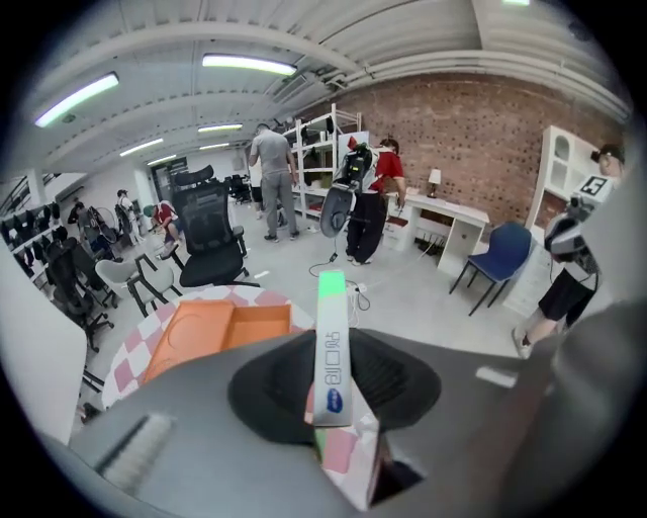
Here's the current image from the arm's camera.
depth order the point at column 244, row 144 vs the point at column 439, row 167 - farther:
the point at column 244, row 144
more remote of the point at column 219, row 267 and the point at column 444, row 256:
the point at column 444, row 256
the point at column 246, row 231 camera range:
2.80 m
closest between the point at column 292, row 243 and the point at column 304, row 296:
the point at column 304, row 296
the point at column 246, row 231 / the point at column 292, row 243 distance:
1.24 m
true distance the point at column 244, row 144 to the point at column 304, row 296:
7.14 m
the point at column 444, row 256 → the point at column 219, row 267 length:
2.25 m
